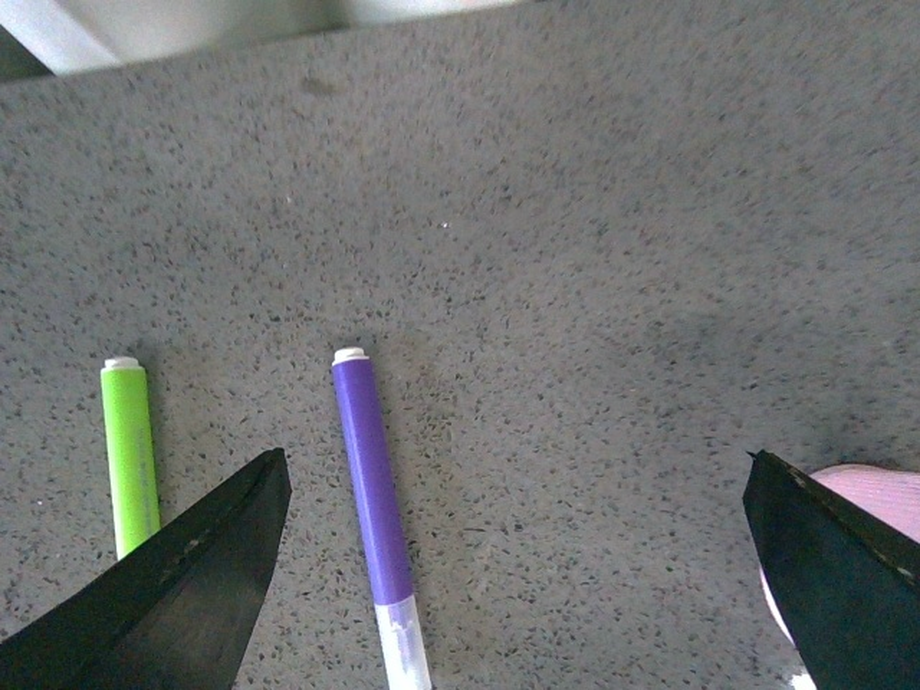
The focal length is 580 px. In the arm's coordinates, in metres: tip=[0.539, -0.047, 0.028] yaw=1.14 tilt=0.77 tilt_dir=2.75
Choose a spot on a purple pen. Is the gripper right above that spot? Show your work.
Purple pen: at (352, 373)
Going straight down, the gripper lands at: (485, 485)
Error right in the picture ≈ -0.053 m
Error up in the picture ≈ 0.042 m
Picture right, in the arm's axes = (cos(yaw), sin(yaw)) = (cos(1.14), sin(1.14)) = (0.418, 0.909)
Picture up, in the arm's axes = (-sin(yaw), cos(yaw)) = (-0.909, 0.418)
Move = error right * picture right + error up * picture up = -0.053 * (0.418, 0.909) + 0.042 * (-0.909, 0.418) = (-0.060, -0.031) m
New position = tip + move = (0.539, -0.047) + (-0.060, -0.031) = (0.479, -0.078) m
Distance to move = sqrt((-0.060)^2 + (-0.031)^2) = 0.068 m
Lined up (within 0.02 m)? 0.068 >= 0.02, so no
